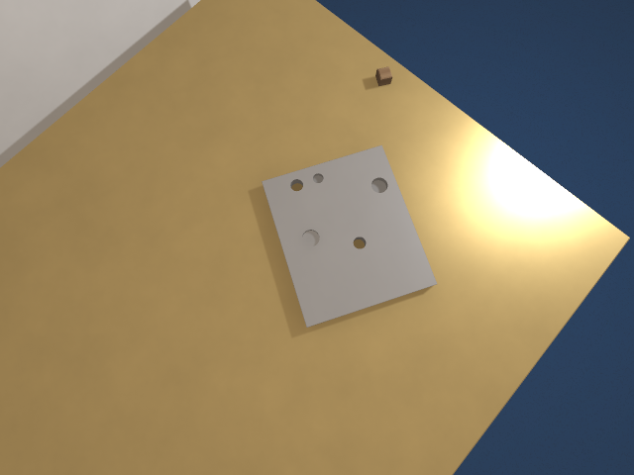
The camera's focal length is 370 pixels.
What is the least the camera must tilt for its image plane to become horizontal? About 13 degrees.
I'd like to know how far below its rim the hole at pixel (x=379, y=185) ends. About 0.9 cm.
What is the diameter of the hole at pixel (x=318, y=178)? About 1.3 cm.
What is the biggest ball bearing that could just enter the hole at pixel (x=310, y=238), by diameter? About 2.1 cm.
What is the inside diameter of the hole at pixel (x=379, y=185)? About 2.1 cm.
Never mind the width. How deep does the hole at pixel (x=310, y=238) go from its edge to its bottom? About 0.4 cm.
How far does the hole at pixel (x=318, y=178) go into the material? About 0.6 cm.
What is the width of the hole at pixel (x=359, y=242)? About 1.5 cm.
